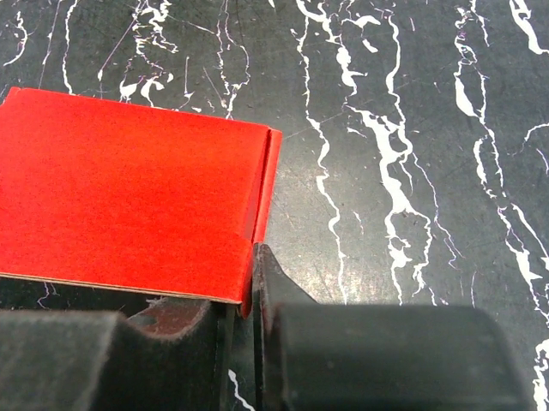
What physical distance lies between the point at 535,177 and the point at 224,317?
0.632ft

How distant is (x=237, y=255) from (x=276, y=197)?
0.081 metres

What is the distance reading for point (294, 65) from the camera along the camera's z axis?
0.725 ft

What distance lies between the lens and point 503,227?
0.197 meters

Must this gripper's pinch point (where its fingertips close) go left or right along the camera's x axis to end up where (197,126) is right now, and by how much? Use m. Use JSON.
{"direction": "left", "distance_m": 0.022}

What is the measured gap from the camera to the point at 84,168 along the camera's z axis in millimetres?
133

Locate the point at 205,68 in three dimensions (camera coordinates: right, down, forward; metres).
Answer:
(-0.040, -0.080, 0.215)

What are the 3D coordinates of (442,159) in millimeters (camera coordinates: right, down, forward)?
(92, -25, 208)

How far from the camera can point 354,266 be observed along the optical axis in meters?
0.182

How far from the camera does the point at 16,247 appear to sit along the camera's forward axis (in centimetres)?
10.3

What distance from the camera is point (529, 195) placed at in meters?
0.205

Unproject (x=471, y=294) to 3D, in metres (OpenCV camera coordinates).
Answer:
(0.096, 0.044, 0.182)

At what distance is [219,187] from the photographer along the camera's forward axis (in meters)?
0.138

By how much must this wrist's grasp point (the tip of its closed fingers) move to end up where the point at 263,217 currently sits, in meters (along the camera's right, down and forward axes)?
(0.008, -0.014, 0.011)

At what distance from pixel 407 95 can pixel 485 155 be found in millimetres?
55

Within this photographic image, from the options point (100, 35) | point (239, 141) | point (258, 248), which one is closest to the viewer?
point (258, 248)

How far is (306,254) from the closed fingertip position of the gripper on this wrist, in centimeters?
4.4

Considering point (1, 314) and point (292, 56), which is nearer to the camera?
point (1, 314)

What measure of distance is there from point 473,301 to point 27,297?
209 millimetres

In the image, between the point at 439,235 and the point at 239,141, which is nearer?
the point at 239,141

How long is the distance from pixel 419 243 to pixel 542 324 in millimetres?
68

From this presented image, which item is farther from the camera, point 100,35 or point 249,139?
point 100,35

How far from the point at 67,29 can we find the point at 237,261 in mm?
196

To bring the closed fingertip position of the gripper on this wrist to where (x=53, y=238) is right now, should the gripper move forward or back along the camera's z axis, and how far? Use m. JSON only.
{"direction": "back", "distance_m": 0.041}

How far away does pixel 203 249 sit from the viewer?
11.3cm

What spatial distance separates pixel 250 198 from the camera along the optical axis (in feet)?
0.452

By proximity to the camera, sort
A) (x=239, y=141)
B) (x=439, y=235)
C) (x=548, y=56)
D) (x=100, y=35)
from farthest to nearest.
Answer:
(x=548, y=56) → (x=100, y=35) → (x=439, y=235) → (x=239, y=141)
